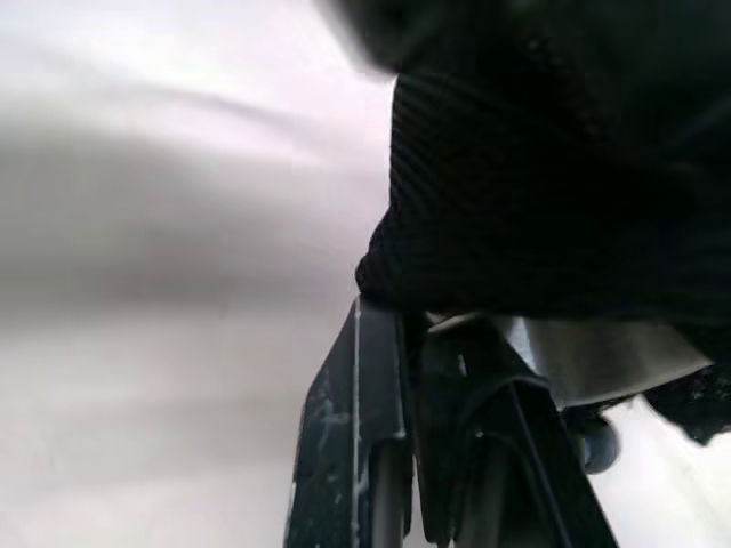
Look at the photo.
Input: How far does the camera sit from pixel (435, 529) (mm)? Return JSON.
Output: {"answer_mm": 65}
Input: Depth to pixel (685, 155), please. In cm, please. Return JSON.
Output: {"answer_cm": 5.3}
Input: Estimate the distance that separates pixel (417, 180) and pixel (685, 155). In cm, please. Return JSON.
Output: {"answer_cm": 3.6}
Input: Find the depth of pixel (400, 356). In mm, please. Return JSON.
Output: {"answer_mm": 66}
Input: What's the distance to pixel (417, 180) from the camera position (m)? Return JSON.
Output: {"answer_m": 0.074}
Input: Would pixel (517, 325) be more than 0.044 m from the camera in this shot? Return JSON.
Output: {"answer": true}
